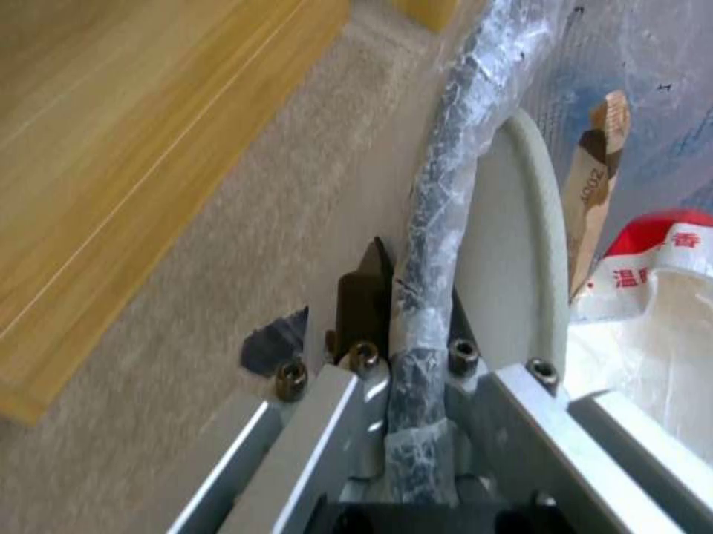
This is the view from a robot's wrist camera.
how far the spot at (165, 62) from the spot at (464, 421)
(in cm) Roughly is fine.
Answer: 44 cm
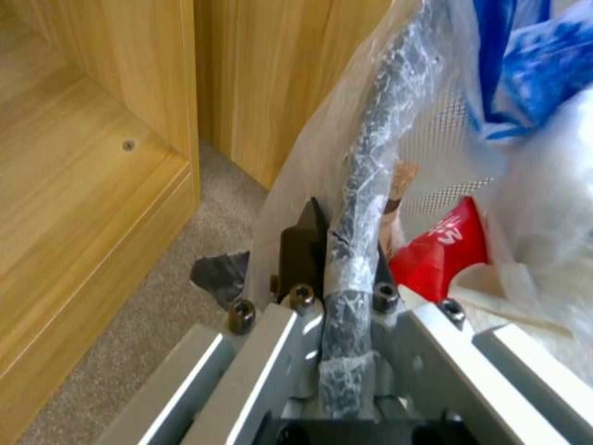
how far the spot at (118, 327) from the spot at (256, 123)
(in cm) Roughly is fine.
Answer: 27 cm
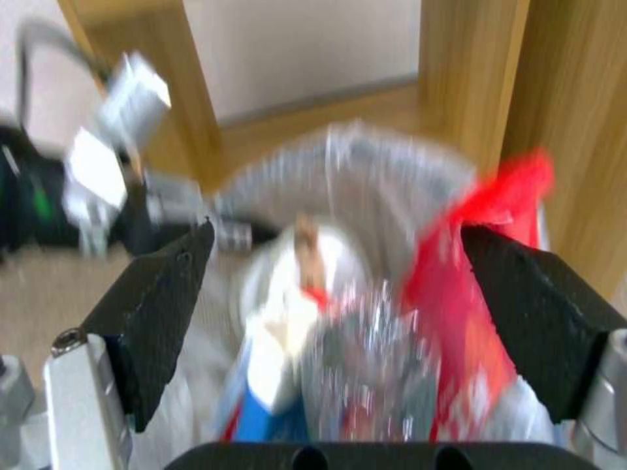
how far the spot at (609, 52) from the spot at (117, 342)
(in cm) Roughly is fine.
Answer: 59 cm
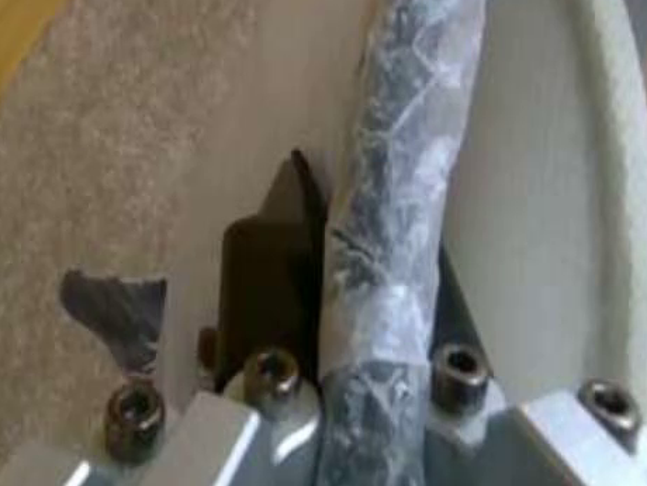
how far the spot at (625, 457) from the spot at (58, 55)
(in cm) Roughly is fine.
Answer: 42 cm
